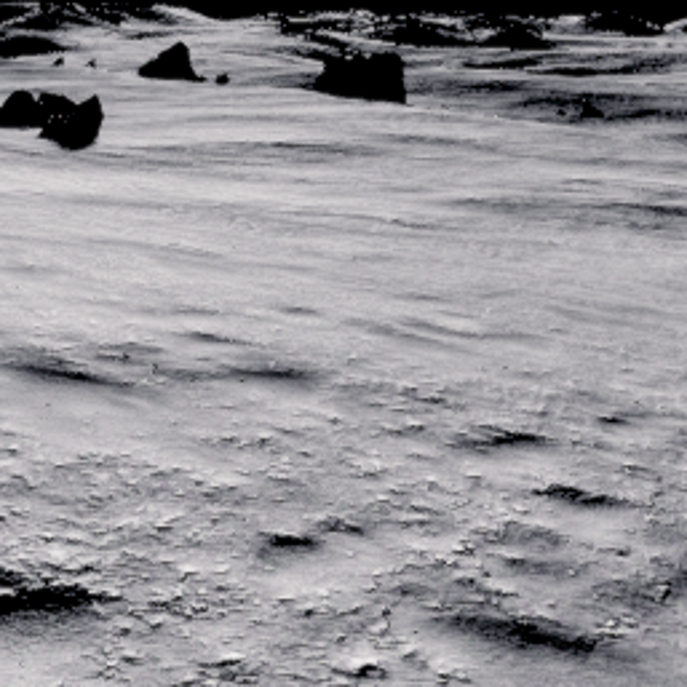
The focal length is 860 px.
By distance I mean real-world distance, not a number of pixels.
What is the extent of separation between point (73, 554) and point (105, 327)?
4.34 meters

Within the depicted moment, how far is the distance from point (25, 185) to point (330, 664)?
21401mm

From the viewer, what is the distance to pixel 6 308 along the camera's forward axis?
856 centimetres

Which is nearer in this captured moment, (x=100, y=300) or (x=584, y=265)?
(x=100, y=300)

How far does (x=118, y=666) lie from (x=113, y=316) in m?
5.65

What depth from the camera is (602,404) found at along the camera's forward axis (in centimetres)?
835

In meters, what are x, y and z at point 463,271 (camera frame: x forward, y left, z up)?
(15.49, -2.26, 1.32)

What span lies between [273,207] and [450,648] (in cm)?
2006

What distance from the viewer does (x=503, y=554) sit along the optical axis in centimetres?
509

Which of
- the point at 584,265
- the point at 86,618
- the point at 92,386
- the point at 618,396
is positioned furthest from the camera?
the point at 584,265

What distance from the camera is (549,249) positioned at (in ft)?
63.4

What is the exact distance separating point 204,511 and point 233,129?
4985cm

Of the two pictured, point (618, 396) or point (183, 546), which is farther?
point (618, 396)

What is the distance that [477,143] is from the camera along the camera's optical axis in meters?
48.6

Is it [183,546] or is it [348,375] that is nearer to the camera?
[183,546]

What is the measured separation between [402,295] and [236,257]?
276cm

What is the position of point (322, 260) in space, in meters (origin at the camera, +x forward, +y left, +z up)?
(14.65, 0.29, 1.41)

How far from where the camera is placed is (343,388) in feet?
25.1

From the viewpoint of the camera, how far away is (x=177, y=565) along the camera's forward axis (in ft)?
14.5

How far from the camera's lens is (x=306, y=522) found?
200 inches

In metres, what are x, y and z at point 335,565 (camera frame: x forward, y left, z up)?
(4.66, 0.02, -1.20)

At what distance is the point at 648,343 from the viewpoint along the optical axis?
11.6 m

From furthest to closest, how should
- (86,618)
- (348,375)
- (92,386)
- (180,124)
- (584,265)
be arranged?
(180,124), (584,265), (348,375), (92,386), (86,618)
